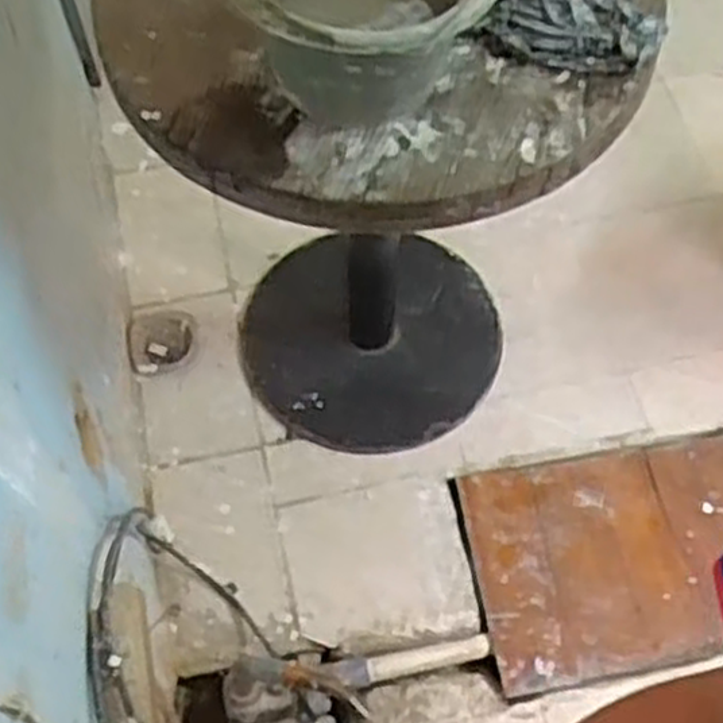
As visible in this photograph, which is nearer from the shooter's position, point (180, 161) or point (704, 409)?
point (180, 161)

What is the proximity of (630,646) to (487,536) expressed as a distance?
251mm

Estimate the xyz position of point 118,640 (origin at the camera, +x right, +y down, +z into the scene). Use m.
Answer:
(-0.241, 0.276, 1.025)

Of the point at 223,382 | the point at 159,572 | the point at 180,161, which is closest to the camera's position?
the point at 180,161

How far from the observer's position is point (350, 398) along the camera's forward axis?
1615mm

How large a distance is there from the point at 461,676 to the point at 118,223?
0.979 metres

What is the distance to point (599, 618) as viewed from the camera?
1.462m

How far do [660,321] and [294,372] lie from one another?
0.619 metres

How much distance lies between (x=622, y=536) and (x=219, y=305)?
0.764m

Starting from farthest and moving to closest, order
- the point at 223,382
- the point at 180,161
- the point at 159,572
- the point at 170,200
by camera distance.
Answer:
the point at 170,200 → the point at 223,382 → the point at 159,572 → the point at 180,161

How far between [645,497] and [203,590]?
67.5 centimetres

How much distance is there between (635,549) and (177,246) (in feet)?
3.058

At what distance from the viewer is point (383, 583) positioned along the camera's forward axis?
1486mm

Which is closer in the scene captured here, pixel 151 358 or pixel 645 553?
pixel 645 553

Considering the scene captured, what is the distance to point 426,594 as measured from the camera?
4.839 ft

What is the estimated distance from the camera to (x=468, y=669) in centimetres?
143.4

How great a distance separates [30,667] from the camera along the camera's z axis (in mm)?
806

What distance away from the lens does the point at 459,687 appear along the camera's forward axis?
1416mm

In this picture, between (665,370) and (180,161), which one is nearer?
(180,161)

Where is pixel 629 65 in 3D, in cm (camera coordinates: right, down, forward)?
(26.0, -28.7, 96.4)

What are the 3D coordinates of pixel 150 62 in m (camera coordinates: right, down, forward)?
(-0.213, -0.302, 1.015)

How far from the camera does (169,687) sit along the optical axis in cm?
137.2

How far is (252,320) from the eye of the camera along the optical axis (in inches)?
66.74
